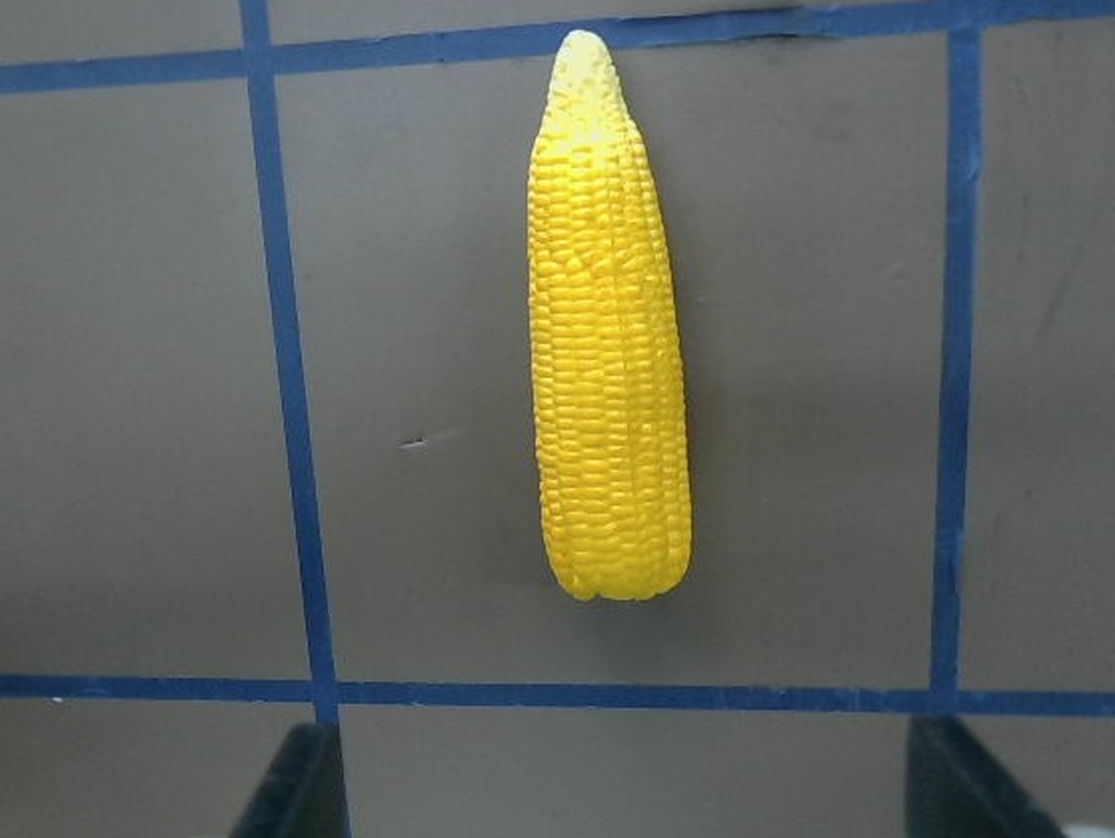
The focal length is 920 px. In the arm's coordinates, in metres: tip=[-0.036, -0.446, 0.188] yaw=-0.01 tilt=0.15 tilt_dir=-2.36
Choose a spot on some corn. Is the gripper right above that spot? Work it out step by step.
Corn: pixel (608, 367)
Going straight down, the gripper lands at: (628, 501)
Gap right in the image ≈ -0.006 m
Gap up in the image ≈ 0.043 m
Image right, in the arm's axes = (cos(yaw), sin(yaw)) = (cos(-0.01), sin(-0.01)) = (1.000, -0.010)
Image up, in the arm's axes = (-sin(yaw), cos(yaw)) = (0.010, 1.000)
Move = gap right × image right + gap up × image up = -0.006 × (1.000, -0.010) + 0.043 × (0.010, 1.000) = (-0.006, 0.043) m
Goal = tip + move = (-0.036, -0.446) + (-0.006, 0.043) = (-0.042, -0.403) m
Distance to move = √((-0.006)² + 0.043²) = 0.043 m
Lined up (within 0.02 m)? 0.043 ≥ 0.02, so no
